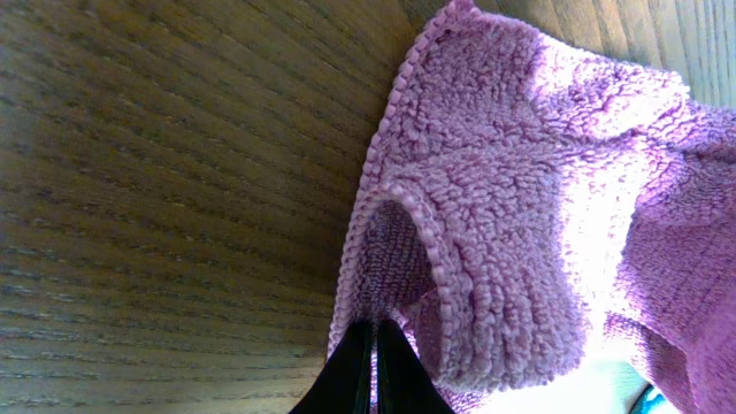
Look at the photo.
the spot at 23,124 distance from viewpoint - 4.6cm
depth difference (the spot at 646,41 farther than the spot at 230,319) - 4.9cm
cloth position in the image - 519,173
